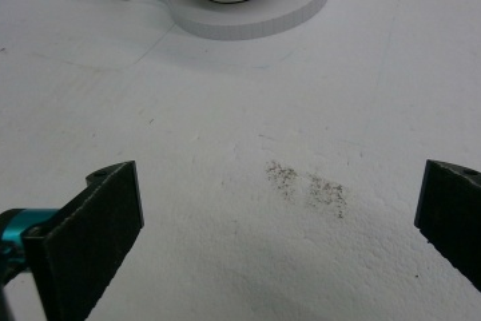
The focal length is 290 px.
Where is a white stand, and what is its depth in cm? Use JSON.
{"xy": [251, 19], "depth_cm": 25.5}
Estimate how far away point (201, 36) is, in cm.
27.1
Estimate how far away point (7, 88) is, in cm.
26.3
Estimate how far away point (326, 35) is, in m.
0.251
